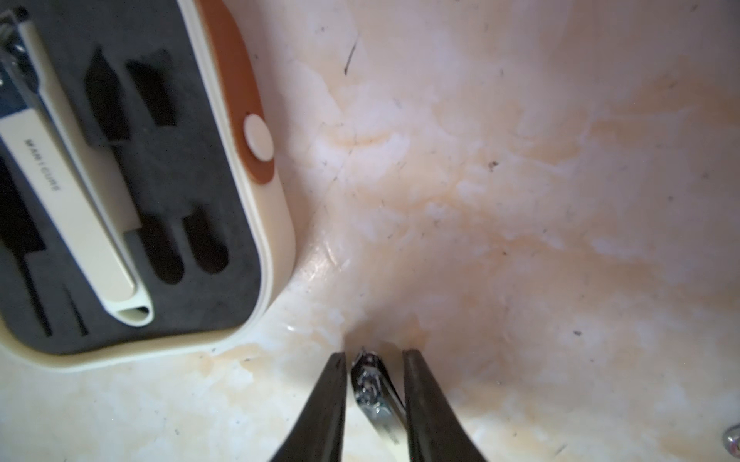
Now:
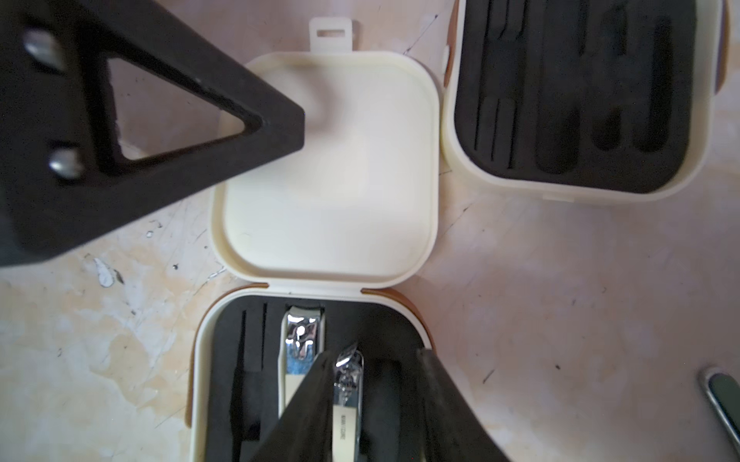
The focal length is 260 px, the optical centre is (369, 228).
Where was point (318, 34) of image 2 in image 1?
out of view
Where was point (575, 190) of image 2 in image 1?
out of view
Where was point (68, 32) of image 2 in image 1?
moved
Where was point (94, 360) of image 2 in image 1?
out of view
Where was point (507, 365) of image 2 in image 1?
[378, 26]
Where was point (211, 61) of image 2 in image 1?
moved
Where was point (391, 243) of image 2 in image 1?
out of view
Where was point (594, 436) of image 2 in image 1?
[534, 90]
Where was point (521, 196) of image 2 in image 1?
out of view
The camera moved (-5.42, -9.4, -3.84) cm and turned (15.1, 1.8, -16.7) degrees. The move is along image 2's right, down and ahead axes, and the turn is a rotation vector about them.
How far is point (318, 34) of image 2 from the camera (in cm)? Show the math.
Match in image 1: out of view, so can't triangulate
Depth ≈ 13.6 cm
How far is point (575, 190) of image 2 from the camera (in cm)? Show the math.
Match in image 1: out of view, so can't triangulate
Depth ≈ 11.3 cm
